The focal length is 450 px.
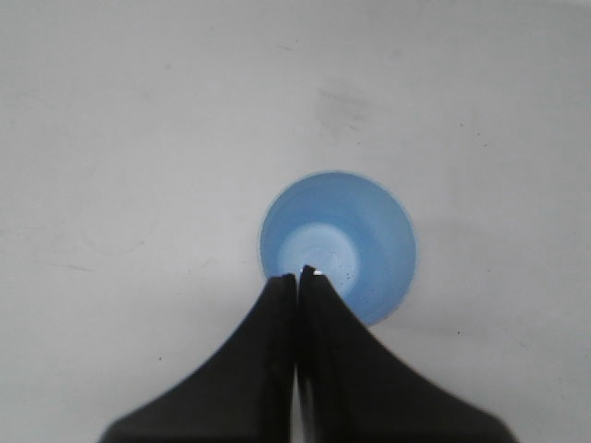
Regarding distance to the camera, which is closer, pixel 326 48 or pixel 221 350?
pixel 221 350

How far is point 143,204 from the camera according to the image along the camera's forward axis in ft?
0.954

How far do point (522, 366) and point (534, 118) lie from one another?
0.558 ft

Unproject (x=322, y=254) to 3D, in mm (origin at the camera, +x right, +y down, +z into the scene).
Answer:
(17, 35, 293)

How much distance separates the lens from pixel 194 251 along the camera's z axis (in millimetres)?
287

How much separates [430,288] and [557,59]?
19.9 centimetres

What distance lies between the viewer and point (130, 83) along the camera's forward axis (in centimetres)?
30.8

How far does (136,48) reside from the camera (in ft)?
1.031

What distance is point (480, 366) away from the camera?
0.933 feet

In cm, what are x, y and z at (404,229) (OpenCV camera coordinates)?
(5.5, 1.4, 23.0)

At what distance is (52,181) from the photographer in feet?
0.947

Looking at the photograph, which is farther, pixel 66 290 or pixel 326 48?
pixel 326 48

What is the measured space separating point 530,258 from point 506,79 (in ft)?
0.426

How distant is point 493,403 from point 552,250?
0.107m

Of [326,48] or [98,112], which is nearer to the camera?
[98,112]

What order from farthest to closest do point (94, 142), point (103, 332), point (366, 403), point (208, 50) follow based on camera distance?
point (208, 50) > point (94, 142) > point (103, 332) > point (366, 403)

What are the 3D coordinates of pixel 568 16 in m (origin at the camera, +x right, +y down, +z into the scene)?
(0.208, -0.141, 0.348)

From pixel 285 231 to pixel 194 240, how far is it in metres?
0.059

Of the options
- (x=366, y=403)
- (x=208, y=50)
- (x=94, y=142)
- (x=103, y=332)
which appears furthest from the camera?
(x=208, y=50)

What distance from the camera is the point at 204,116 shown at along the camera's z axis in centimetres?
30.8

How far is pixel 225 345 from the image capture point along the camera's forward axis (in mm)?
83

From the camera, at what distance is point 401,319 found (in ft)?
0.943

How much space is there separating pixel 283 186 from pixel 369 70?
10.7cm
